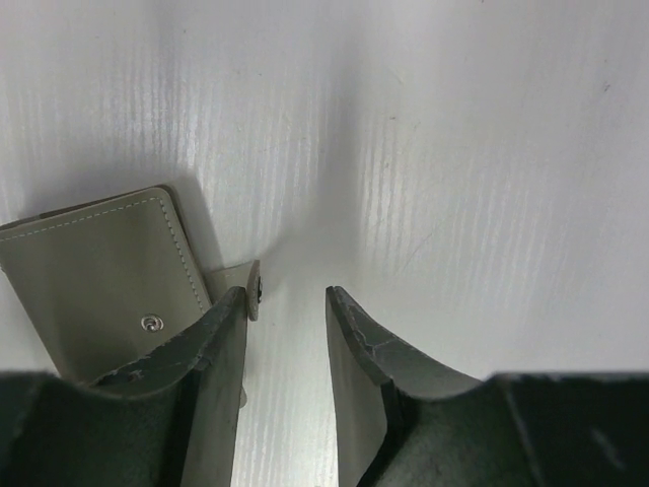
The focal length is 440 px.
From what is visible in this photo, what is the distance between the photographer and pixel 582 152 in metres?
0.17

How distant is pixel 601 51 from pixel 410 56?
6.7 centimetres

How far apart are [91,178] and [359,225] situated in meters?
0.11

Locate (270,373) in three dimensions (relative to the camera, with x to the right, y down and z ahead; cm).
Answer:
(-2.5, 6.0, 20.0)

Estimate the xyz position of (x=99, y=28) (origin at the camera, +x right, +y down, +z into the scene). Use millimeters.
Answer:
(-81, -78, 152)

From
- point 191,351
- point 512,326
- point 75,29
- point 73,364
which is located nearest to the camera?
point 191,351

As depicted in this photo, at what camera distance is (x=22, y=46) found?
152 millimetres

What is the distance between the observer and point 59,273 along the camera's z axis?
0.533ft

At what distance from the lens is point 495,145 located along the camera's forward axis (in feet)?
0.56

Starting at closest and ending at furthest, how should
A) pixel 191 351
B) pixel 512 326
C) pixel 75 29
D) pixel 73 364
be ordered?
pixel 191 351 → pixel 75 29 → pixel 73 364 → pixel 512 326

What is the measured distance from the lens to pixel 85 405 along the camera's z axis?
0.04 m

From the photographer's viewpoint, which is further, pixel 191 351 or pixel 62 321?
pixel 62 321

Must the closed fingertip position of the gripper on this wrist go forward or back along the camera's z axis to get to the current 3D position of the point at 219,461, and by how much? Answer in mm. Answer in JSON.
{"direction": "back", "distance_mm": 59}

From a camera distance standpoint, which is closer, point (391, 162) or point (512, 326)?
point (391, 162)

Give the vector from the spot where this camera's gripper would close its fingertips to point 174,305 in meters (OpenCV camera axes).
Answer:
(-0.045, 0.007, 0.017)

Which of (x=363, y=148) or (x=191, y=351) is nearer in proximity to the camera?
(x=191, y=351)

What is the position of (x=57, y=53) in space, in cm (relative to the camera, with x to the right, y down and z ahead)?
(-9.9, -7.0, 15.4)

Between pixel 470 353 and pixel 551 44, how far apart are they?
0.415ft

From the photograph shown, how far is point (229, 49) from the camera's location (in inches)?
6.14

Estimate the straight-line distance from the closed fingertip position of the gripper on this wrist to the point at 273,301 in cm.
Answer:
4.2

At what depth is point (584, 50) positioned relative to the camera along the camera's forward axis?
16.1 centimetres

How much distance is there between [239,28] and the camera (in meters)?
0.15

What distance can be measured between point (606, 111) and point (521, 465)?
175mm

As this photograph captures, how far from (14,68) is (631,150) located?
0.23 m

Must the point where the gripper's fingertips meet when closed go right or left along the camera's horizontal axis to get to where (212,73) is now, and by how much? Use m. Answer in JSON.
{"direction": "left", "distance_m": 0.028}

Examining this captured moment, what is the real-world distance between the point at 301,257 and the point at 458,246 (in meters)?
0.06

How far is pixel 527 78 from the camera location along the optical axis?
0.16 m
